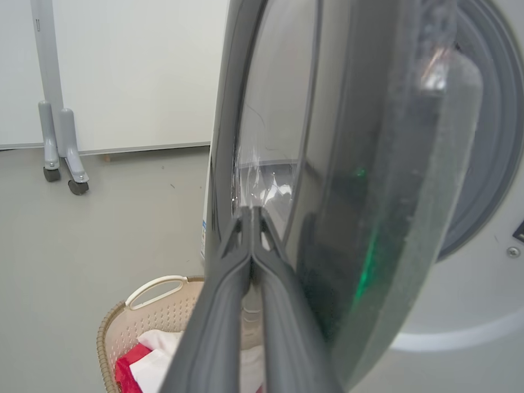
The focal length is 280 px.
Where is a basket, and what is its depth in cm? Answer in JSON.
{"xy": [161, 314], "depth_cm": 47.7}
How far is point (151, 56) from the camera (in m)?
0.956
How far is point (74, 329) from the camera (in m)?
0.524
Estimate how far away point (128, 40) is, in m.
0.910
